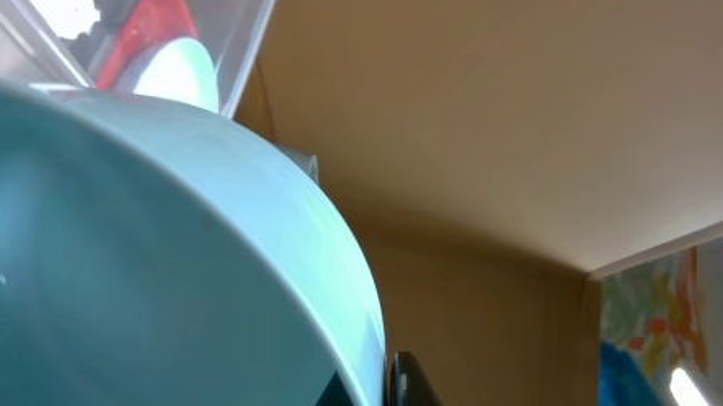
<question>By how much does the camera's distance to point [647, 154] exceed its distance to point [227, 299]?</question>
<answer>21.1 inches</answer>
<question>By how much does the camera's distance to point [436, 54] exceed its distance to point [653, 43]?</question>
<answer>3.8 inches</answer>
<question>Along the viewing direction, how far away is point [580, 268]?</question>
<answer>42.4 inches</answer>
